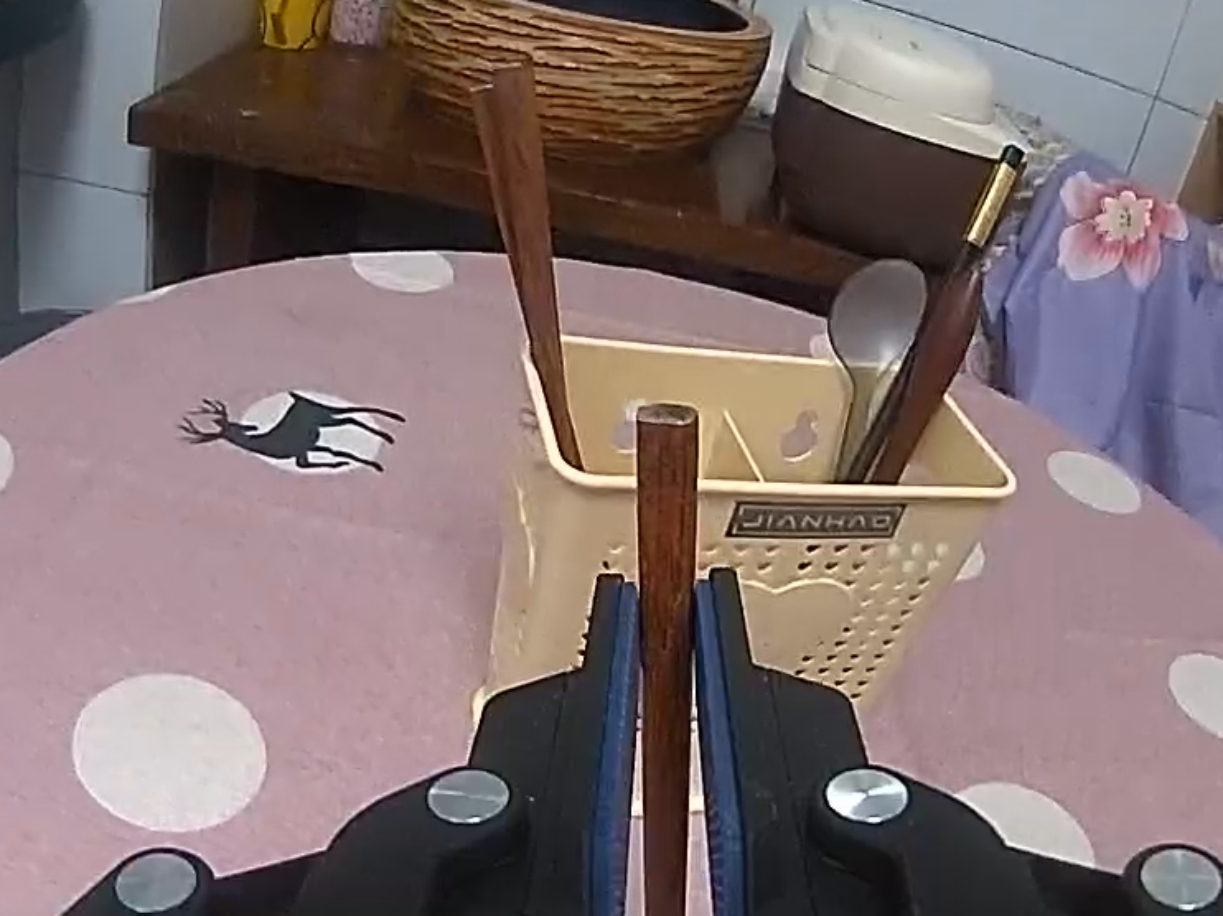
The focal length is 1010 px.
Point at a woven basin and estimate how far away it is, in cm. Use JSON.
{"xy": [641, 68], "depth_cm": 87.0}
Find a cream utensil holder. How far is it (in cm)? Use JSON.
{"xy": [843, 565], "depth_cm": 28.7}
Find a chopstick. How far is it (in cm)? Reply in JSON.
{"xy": [668, 432], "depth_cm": 10.6}
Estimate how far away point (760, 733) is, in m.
0.09
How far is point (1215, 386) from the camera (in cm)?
92.0
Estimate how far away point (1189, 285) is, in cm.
89.5
